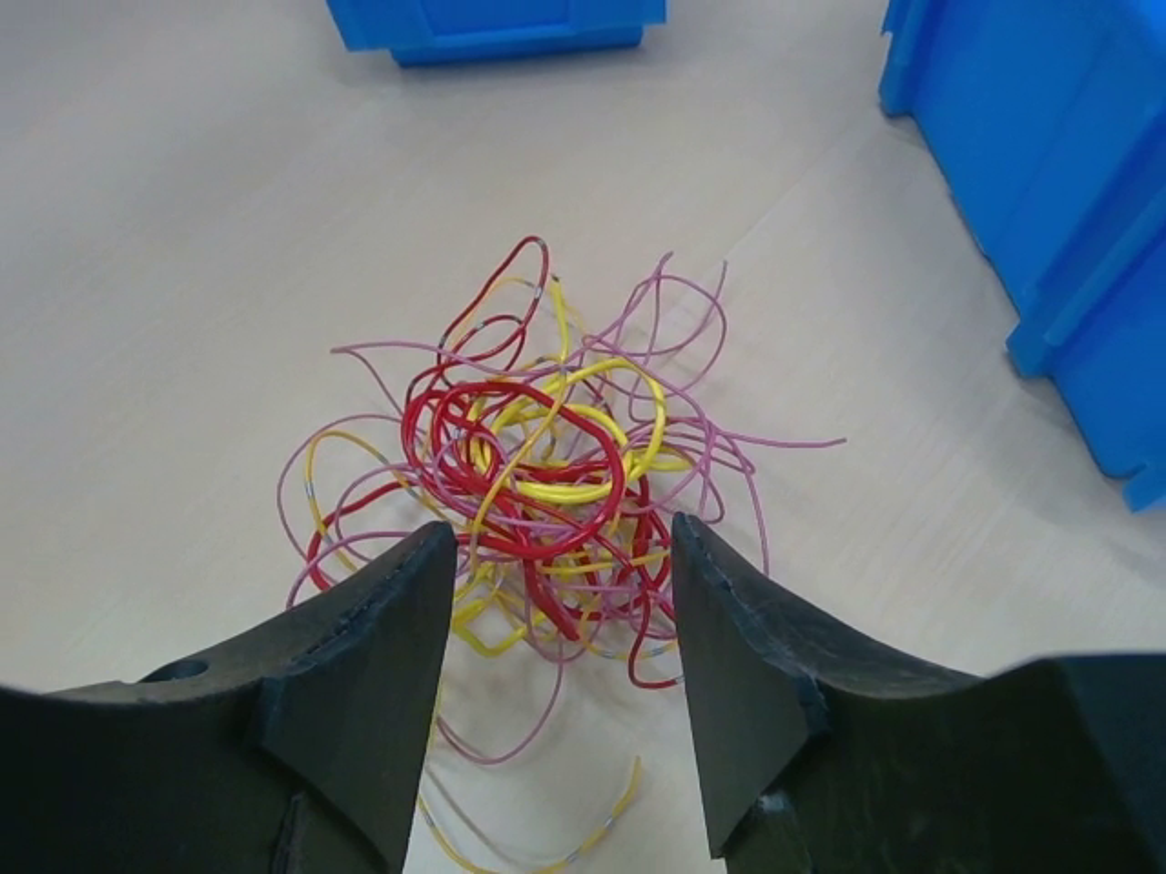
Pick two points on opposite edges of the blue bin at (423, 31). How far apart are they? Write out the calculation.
Real span ≈ 13.9 cm
Opposite edges: (341, 32), (642, 32)
Span in the image = 642 − 341 = 301 px
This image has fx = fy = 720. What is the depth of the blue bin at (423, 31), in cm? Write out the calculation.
Depth = focal length × real span ÷ span in the image = 720 × 13.9 ÷ 301 = 33.2 cm
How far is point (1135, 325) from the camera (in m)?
0.20
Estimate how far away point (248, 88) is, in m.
0.37
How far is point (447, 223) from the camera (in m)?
0.32
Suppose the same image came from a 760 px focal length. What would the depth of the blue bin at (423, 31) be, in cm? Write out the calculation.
Depth = focal length × real span ÷ span in the image = 760 × 13.9 ÷ 301 = 35.1 cm
